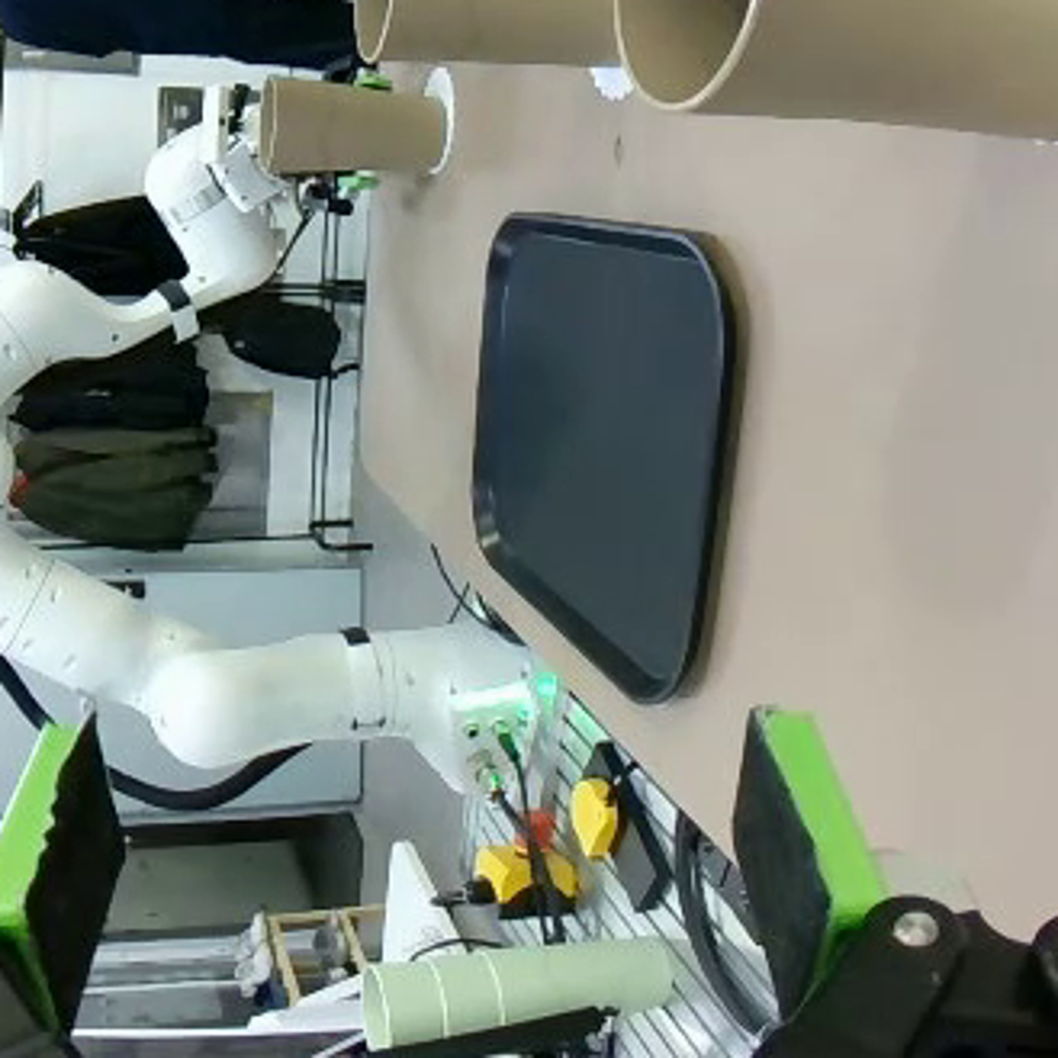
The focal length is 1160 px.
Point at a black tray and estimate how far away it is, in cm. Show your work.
Location: (606, 323)
Opposite edges: (589, 658), (614, 227)
Size in the image = √((614 - 589)² + (658 - 227)²) = 432 px
True size ≈ 26.7 cm
Distance = focal length · true size / size in the image = 1160 · 26.7 / 432 = 71.7 cm
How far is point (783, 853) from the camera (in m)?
0.12
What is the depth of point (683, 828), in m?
0.85
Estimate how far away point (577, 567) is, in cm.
75.5
